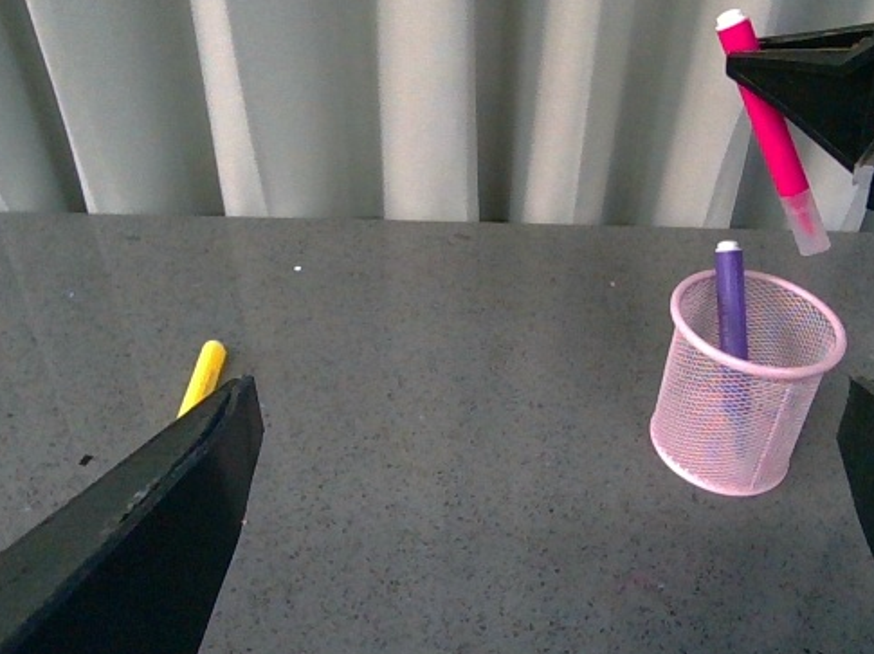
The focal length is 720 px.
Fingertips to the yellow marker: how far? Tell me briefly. Something like 411 mm.
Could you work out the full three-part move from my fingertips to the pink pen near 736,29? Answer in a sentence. You'd move 101 mm right, 1 mm up and 233 mm forward.
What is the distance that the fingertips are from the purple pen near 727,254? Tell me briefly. Approximately 323 mm.
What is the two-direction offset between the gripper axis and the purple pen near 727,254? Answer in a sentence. To line the gripper up with the purple pen near 727,254 in its own frame, it should move 130 mm right and 129 mm down.
